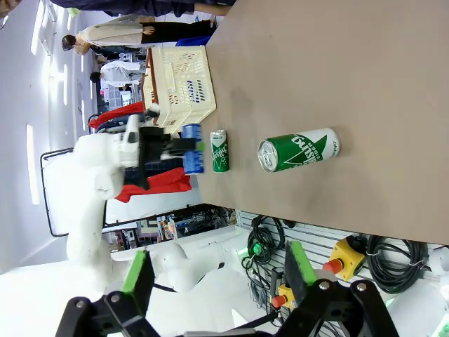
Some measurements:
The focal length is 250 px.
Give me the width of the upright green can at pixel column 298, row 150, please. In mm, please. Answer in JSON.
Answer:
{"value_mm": 48}
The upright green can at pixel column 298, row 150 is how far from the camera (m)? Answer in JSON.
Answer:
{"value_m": 0.355}
